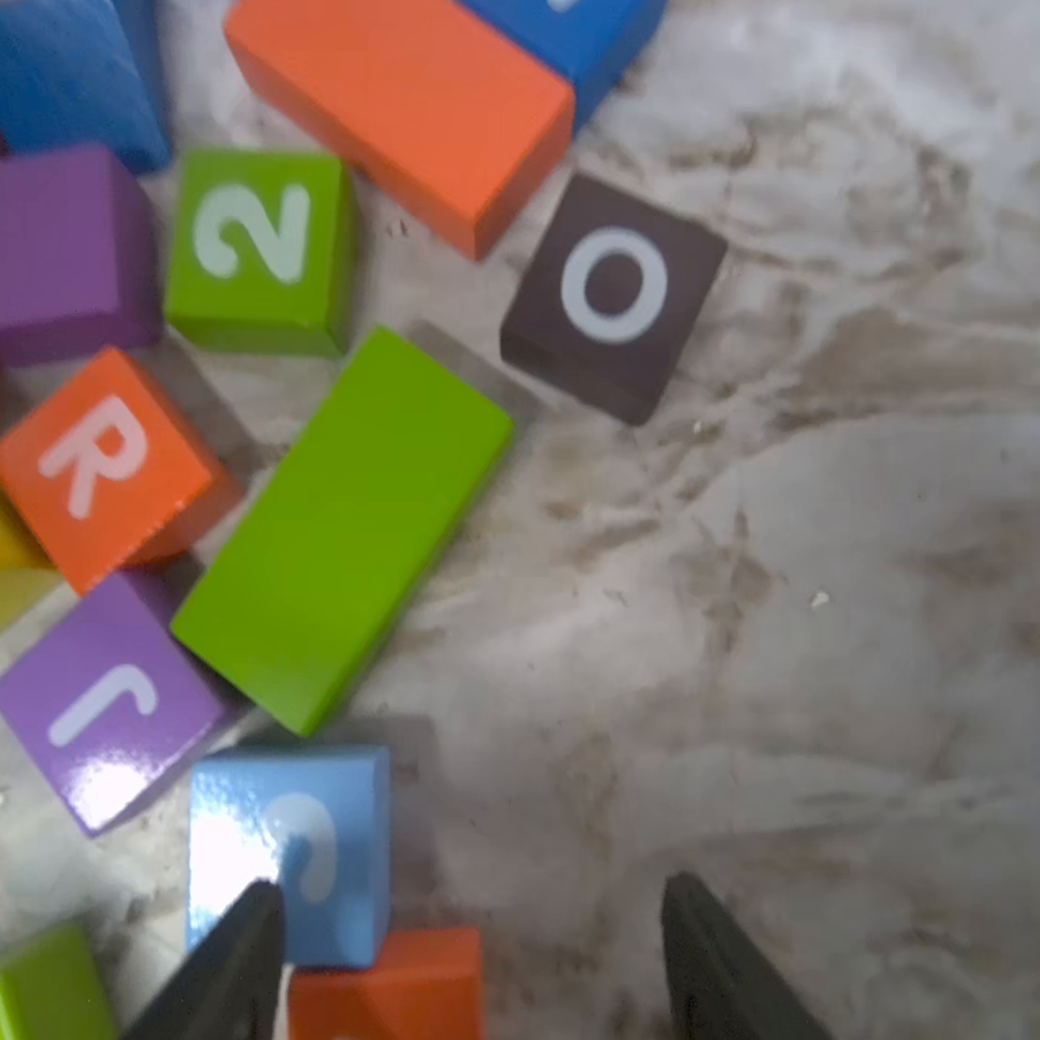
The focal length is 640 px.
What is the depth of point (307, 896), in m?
0.098
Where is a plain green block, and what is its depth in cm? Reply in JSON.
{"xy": [297, 599], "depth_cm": 10.3}
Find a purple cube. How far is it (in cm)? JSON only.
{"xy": [46, 219], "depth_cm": 11.2}
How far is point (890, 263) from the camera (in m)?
0.120
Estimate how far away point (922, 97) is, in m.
0.123
